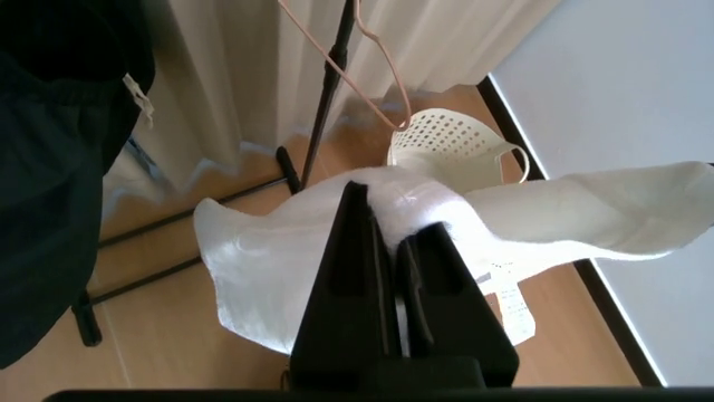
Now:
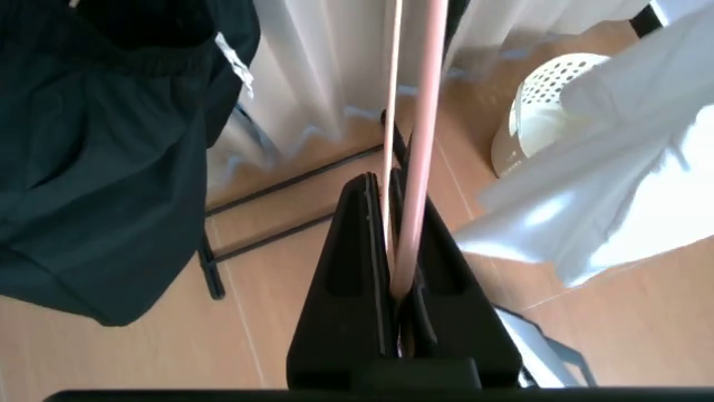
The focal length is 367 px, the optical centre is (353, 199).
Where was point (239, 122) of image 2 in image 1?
[130, 153]
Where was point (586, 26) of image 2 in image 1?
[446, 87]
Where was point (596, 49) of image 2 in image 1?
[454, 107]
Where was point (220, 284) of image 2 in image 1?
[96, 328]
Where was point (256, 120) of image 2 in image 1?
[147, 152]
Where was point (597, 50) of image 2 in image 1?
[455, 108]
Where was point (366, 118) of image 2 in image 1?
[262, 154]
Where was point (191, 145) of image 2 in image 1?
[87, 173]
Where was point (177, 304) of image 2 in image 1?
[37, 357]
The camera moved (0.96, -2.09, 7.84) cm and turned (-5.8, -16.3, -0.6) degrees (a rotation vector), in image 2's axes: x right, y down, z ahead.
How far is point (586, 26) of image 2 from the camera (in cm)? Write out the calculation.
Match in image 1: (446, 87)
Lens distortion: small
With the camera's turn undone = (446, 87) rotated by (5.8, 16.3, 0.6) degrees = (578, 29)
Parallax in x = 578 - 586 = -8 px, too small to triangulate
Depth ≈ 127.2 cm
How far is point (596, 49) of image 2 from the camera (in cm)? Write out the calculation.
Match in image 1: (454, 107)
Lens distortion: small
With the camera's turn undone = (454, 107) rotated by (5.8, 16.3, 0.6) degrees = (587, 52)
Parallax in x = 587 - 596 = -9 px, too small to triangulate
Depth ≈ 130.8 cm
